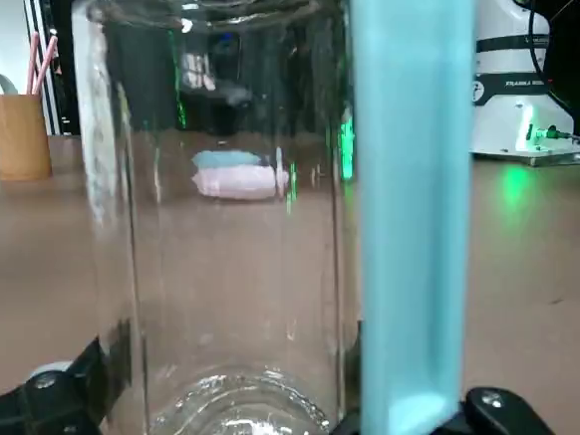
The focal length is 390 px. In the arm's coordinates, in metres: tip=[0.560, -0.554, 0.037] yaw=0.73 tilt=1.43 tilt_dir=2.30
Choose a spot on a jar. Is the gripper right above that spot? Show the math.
Jar: pixel (231, 207)
Where the gripper would land: (247, 405)
Gap right in the picture ≈ 0.004 m
Gap up in the picture ≈ -0.038 m (measured parallel to the ground, though from here the point appears above the landing spot)
Picture right, in the arm's axes = (cos(yaw), sin(yaw)) = (cos(0.73), sin(0.73)) = (0.745, 0.667)
Picture up, in the arm's axes = (-sin(yaw), cos(yaw)) = (-0.667, 0.745)
Move = gap right × picture right + gap up × picture up = 0.004 × (0.745, 0.667) + (-0.038) × (-0.667, 0.745) = (0.028, -0.026) m
Target = tip + move = (0.560, -0.554) + (0.028, -0.026) = (0.588, -0.580) m
Distance to move = √(0.028² + (-0.026)²) = 0.038 m
Lined up (within 0.02 m)? 0.038 ≥ 0.02, so no
